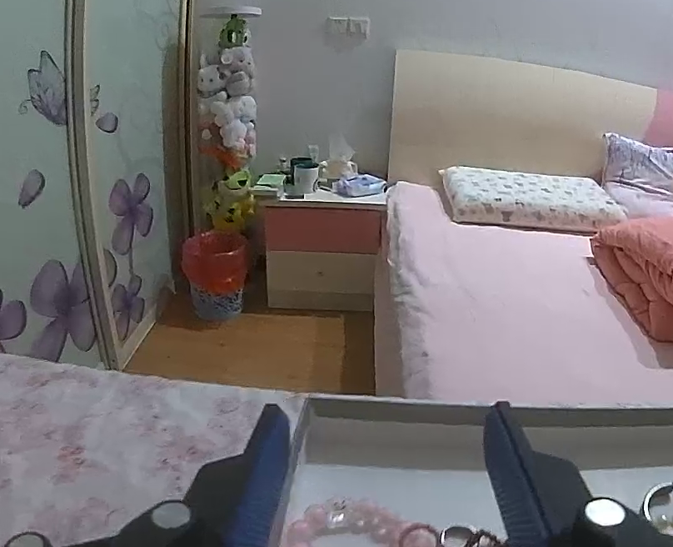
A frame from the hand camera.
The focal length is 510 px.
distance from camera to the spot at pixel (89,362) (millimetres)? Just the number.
1442
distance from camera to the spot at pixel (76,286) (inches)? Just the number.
53.9
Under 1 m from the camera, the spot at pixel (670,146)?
no
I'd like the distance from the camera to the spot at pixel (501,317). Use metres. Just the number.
1.123
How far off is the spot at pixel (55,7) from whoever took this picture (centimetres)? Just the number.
106.0
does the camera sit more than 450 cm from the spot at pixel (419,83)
no
